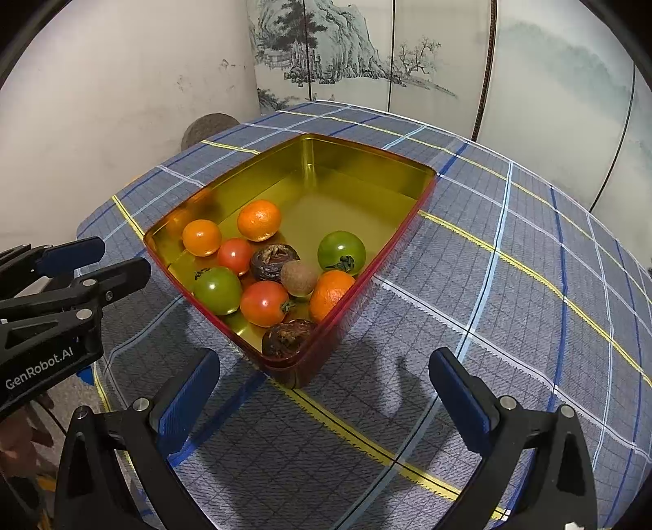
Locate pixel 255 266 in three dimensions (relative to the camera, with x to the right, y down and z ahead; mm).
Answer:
(-50, -8, 181)

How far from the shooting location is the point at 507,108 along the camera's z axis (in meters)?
0.485

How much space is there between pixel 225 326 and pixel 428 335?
0.447 ft

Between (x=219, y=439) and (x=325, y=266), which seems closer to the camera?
(x=219, y=439)

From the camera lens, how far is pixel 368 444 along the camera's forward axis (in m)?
0.125

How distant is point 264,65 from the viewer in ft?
3.760

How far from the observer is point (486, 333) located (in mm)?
164

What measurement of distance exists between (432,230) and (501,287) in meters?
0.091

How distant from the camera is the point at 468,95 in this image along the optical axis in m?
0.569

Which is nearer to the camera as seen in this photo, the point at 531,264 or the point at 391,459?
the point at 391,459

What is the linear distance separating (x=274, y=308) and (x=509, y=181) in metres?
0.423

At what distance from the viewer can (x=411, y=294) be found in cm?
19.0

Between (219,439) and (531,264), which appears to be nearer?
(219,439)

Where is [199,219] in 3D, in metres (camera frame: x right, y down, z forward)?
(-0.123, -0.057, 0.223)

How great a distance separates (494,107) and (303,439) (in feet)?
3.044

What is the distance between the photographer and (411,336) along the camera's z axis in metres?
0.168

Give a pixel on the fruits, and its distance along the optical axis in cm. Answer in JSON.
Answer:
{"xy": [265, 303], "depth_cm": 15.9}

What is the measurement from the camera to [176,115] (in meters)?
1.113
